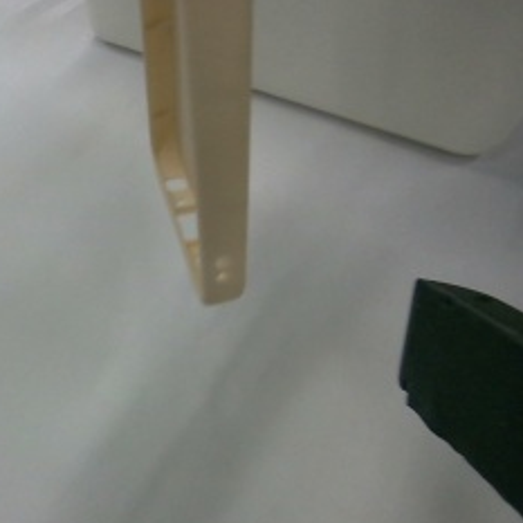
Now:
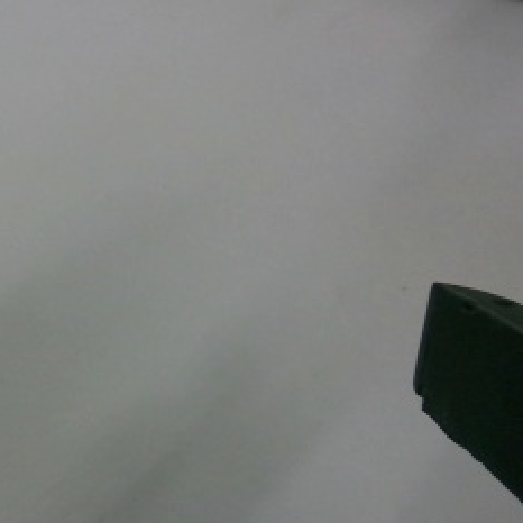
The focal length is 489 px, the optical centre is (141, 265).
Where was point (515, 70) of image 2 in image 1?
[317, 203]
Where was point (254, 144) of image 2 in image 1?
[31, 345]
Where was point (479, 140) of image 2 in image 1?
[280, 305]
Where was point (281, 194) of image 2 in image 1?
[56, 418]
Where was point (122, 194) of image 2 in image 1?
out of view
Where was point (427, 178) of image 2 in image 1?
[224, 369]
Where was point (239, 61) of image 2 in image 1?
[24, 222]
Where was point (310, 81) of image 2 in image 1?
[102, 242]
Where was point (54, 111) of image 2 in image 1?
out of view
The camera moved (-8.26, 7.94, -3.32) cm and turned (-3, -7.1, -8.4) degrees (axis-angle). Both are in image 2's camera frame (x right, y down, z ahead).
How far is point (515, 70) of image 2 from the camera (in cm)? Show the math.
In image 1: (317, 203)
Lens distortion: small
With the camera's turn undone = (317, 203) rotated by (3, 7.1, 8.4) degrees = (400, 205)
Disparity in y = 205 - 70 = 135 px
Pixels from centre = 205 - 265 = -60 px
Depth = (focal length * move down - pixels from centre * move ahead) / disparity = (489 * 7.94 - (-60) * (-3.32)) / 135 = (3882.66 - 199.2) / 135 = 3683.46 / 135 = 27.3 cm
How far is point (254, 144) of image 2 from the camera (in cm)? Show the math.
In image 1: (31, 345)
Lens distortion: small
With the camera's turn undone = (31, 345) rotated by (3, 7.1, 8.4) degrees = (85, 306)
Disparity in x = 85 - 254 = -169 px
Pixels from centre = 85 - 141 = -56 px
Depth = (focal length * move right - pixels from centre * move ahead) / disparity = (489 * (-8.26) - (-56) * (-3.32)) / (-169) = (-4039.14 - 185.92) / (-169) = -4225.06 / (-169) = 25.0 cm
